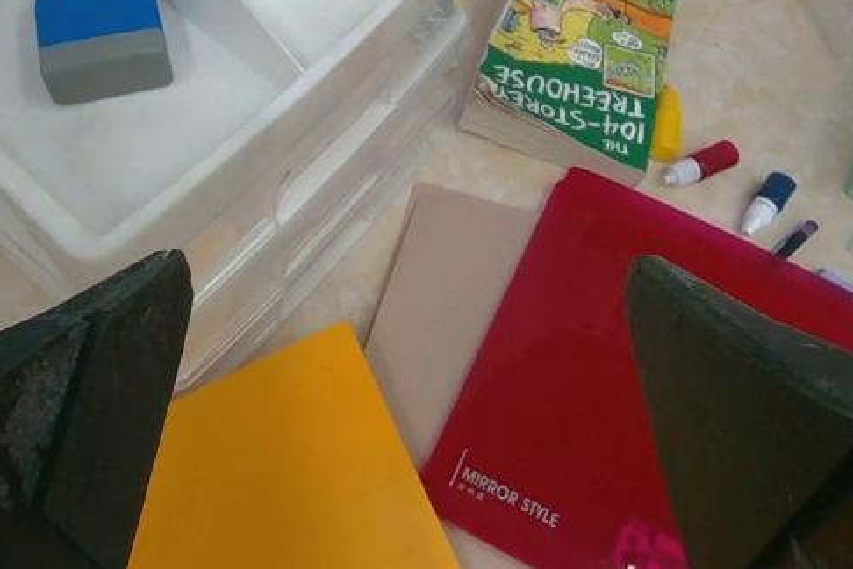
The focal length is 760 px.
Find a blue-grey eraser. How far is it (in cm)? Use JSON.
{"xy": [97, 14], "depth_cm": 27.2}
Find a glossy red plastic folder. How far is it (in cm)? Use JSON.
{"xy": [541, 476], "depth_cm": 39.9}
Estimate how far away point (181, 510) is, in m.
0.37
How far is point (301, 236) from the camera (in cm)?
36.8
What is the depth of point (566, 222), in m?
0.49
